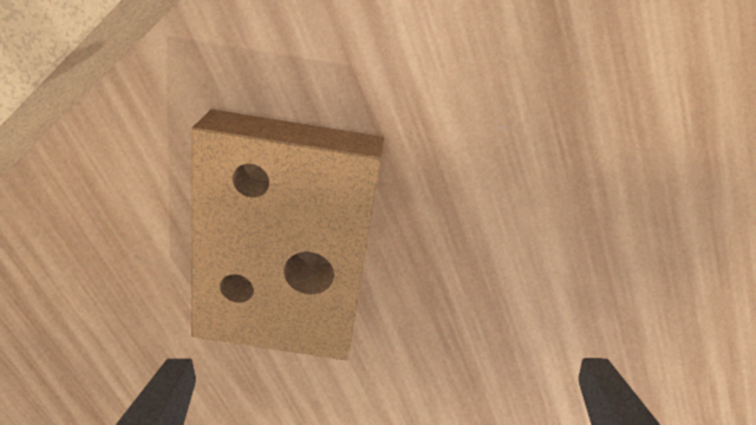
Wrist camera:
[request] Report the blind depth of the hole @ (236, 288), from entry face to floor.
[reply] 0.013 m
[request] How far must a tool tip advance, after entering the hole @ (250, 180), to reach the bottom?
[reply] 0.012 m
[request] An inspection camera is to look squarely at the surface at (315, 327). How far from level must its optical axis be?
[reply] 90 degrees
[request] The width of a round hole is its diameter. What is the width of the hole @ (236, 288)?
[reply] 0.011 m
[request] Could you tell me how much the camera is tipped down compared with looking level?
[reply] 63 degrees
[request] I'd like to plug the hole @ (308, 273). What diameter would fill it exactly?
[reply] 0.016 m
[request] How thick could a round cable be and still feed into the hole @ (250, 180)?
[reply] 0.011 m
